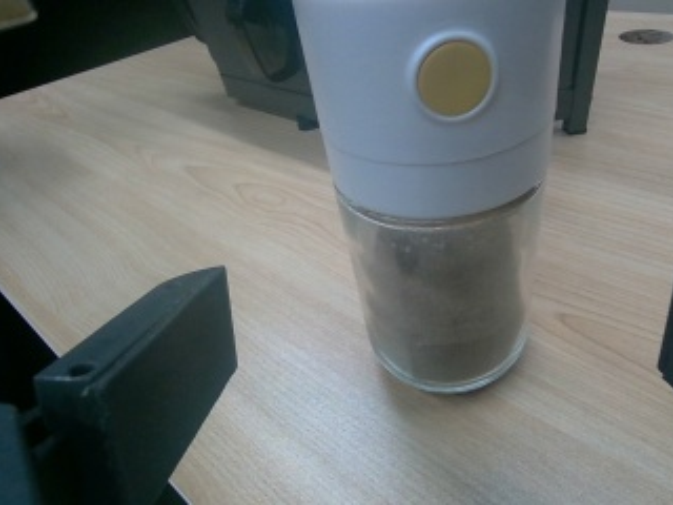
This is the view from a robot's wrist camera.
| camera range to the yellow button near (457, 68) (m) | 0.09 |
